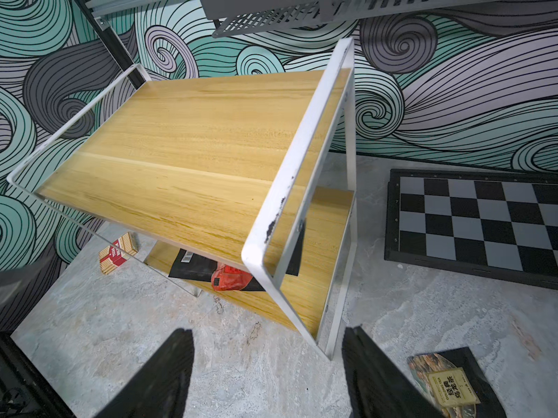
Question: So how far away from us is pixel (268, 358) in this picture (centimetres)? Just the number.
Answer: 40.3

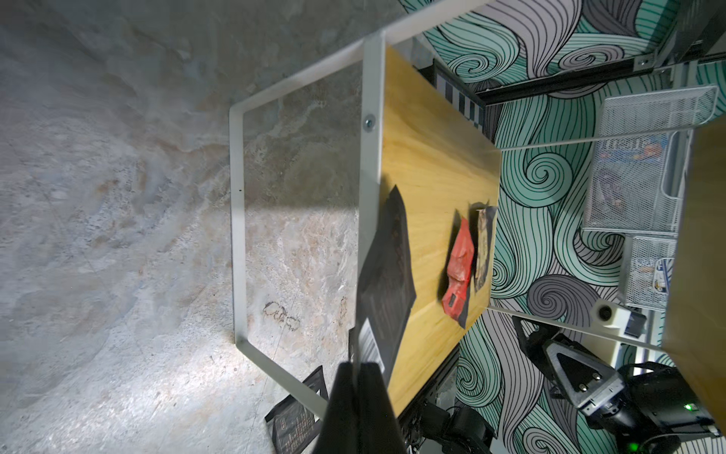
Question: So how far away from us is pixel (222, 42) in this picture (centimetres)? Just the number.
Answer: 21.3

